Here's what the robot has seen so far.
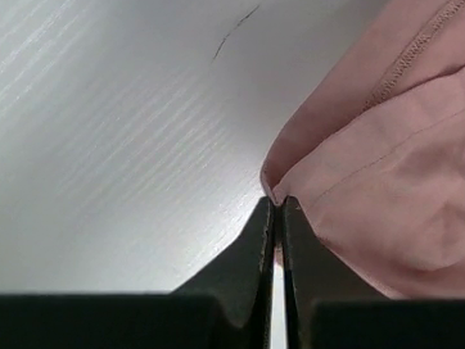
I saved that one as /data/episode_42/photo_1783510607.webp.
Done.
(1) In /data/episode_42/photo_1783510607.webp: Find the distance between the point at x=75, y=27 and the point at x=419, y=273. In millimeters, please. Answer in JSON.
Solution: {"estimate_mm": 190}
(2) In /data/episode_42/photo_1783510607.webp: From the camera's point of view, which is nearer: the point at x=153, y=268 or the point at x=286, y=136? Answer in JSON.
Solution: {"estimate": "point at x=286, y=136"}
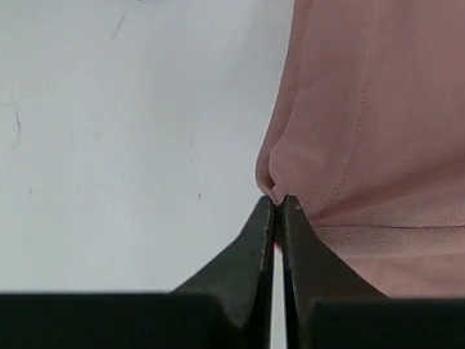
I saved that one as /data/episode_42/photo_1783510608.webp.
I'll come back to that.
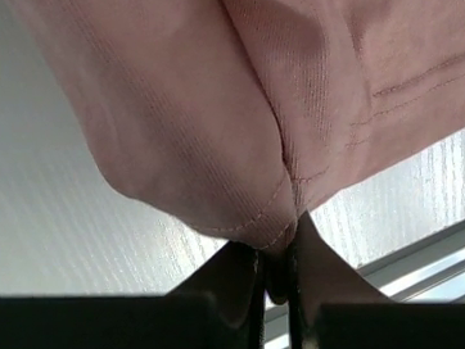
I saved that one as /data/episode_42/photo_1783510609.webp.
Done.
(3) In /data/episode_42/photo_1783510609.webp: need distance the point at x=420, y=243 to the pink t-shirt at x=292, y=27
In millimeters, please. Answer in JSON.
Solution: {"estimate_mm": 153}
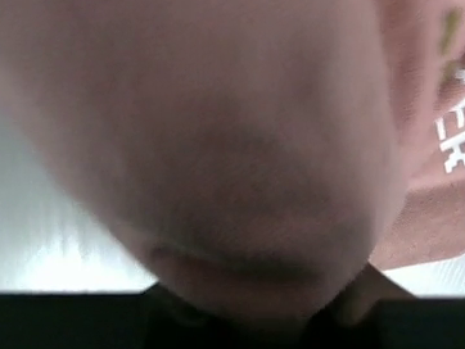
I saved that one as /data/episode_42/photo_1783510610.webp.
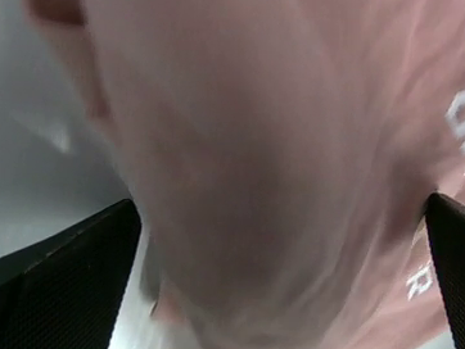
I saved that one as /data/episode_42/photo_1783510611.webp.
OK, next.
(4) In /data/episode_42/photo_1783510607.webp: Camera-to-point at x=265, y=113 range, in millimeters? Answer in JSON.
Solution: {"estimate_mm": 227}
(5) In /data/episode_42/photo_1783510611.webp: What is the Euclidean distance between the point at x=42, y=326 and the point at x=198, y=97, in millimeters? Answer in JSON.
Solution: {"estimate_mm": 52}
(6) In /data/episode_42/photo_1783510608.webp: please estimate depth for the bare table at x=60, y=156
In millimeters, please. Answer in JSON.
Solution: {"estimate_mm": 288}
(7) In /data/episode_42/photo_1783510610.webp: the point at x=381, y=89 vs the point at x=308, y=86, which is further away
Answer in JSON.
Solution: {"estimate": "point at x=381, y=89"}
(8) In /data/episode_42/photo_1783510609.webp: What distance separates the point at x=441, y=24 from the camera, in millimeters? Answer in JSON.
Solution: {"estimate_mm": 157}
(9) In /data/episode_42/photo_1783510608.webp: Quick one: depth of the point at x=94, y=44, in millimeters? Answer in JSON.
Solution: {"estimate_mm": 268}
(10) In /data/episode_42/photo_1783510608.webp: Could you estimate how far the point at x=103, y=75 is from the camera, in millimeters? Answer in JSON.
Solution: {"estimate_mm": 269}
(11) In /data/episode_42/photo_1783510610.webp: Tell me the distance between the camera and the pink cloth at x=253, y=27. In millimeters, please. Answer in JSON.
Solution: {"estimate_mm": 114}
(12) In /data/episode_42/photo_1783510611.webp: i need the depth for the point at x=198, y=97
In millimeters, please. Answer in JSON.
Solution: {"estimate_mm": 103}
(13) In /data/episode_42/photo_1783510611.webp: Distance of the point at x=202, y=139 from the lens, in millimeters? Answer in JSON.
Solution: {"estimate_mm": 108}
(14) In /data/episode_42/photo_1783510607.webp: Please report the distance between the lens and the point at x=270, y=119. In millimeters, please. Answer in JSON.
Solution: {"estimate_mm": 228}
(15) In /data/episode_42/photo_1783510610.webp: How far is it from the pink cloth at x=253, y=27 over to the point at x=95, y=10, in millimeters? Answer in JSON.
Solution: {"estimate_mm": 34}
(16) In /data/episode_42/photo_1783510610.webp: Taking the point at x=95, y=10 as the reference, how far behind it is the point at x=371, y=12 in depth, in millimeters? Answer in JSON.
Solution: {"estimate_mm": 33}
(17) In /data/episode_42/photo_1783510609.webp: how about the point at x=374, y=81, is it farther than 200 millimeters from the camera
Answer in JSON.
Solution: {"estimate": false}
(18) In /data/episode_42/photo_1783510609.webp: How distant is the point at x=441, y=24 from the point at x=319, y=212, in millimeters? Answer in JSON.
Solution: {"estimate_mm": 86}
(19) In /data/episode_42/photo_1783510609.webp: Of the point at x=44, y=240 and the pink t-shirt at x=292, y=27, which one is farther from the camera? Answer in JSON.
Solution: {"estimate": "point at x=44, y=240"}
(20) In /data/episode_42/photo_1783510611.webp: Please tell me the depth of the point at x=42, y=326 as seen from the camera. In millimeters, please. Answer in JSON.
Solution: {"estimate_mm": 97}
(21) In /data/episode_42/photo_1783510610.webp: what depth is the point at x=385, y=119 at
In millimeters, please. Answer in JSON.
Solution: {"estimate_mm": 159}
